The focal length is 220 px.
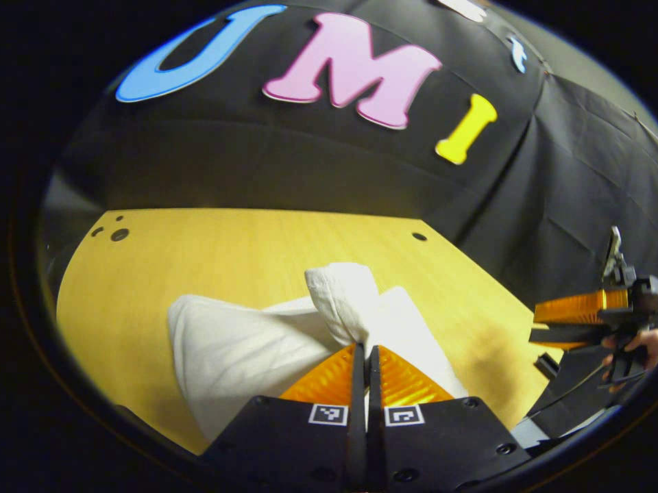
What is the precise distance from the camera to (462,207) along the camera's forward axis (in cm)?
75.3

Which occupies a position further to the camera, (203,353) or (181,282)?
(181,282)

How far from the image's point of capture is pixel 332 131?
16.86 inches

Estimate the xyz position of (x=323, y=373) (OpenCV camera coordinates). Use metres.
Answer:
(-0.006, 0.075, 0.098)

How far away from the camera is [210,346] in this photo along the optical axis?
0.182 metres

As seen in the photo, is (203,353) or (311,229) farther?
(311,229)

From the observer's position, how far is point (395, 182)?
1.922ft

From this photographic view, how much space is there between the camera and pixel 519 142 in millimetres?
549

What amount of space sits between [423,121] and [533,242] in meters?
0.669

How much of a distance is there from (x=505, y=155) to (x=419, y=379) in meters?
0.973

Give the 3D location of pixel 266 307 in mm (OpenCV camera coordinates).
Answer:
(-93, 98, 300)

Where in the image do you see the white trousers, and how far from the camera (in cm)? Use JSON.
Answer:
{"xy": [237, 349], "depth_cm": 18.1}

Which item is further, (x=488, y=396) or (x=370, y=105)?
(x=370, y=105)

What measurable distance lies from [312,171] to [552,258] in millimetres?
914

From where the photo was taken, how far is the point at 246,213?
53.3 cm

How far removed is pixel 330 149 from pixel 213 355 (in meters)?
0.483

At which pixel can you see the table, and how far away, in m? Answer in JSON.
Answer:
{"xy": [217, 239], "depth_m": 0.429}

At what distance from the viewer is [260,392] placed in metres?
0.141

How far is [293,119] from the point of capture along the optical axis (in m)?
0.379
